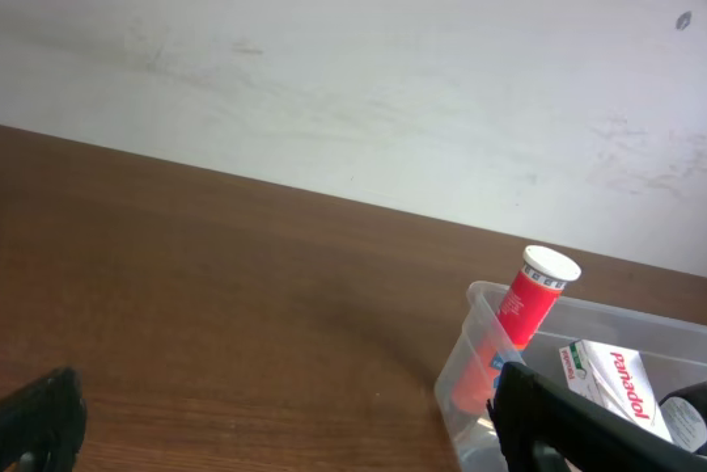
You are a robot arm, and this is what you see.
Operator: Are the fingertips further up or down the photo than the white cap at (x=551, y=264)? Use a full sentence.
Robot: The fingertips are further down in the photo.
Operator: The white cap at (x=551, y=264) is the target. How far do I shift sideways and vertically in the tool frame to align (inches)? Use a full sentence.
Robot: The in-plane displacement from the gripper axis to the white cap at (x=551, y=264) amounts to 6.5 inches right and 2.4 inches down.
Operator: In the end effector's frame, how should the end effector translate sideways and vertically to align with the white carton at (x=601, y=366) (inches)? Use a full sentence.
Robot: Aligning the claw with the white carton at (x=601, y=366) in the tool frame takes 8.8 inches right and 5.8 inches down.
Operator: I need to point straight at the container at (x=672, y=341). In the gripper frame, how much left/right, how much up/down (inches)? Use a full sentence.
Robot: The in-plane displacement from the gripper axis to the container at (x=672, y=341) amounts to 11.8 inches right and 5.9 inches down.
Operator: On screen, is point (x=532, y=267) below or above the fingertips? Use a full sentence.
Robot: In the picture, point (x=532, y=267) is above the fingertips.
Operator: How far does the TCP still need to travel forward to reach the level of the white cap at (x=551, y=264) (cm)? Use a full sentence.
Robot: The gripper's remaining advance to be level with the white cap at (x=551, y=264) is 16.3 centimeters.
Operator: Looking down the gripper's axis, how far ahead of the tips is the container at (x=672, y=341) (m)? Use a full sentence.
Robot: The gripper's remaining advance to be level with the container at (x=672, y=341) is 0.193 meters.
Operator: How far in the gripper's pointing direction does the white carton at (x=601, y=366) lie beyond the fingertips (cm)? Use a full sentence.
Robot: Along the gripper's pointing direction, the white carton at (x=601, y=366) lies ahead of the fingertips by 16.3 centimeters.
